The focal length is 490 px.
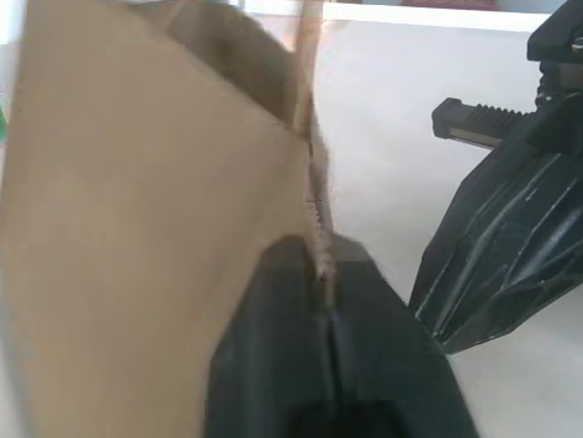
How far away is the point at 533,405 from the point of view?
0.641 ft

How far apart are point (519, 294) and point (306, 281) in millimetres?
65

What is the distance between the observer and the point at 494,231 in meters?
0.113

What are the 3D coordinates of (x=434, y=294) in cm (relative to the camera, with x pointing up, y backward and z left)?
(-1.7, -11.3, -3.2)

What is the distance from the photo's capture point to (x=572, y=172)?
121 millimetres

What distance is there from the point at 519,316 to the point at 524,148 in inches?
1.67

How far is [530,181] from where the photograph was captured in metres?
0.118

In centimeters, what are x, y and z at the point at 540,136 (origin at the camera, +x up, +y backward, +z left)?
(2.1, -12.7, -6.3)

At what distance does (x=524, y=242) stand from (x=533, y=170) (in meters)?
0.021

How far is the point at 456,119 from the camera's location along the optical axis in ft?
0.598

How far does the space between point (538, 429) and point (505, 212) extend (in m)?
0.117

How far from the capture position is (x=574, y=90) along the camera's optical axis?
0.448 feet

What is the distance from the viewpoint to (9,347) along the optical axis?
0.228 m

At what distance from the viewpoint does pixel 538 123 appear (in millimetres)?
129

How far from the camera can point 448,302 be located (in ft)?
0.362

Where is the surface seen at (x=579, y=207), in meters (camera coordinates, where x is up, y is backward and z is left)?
(0.003, -0.116, -0.067)

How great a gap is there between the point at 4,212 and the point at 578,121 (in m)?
0.235

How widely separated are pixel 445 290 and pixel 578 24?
0.282ft
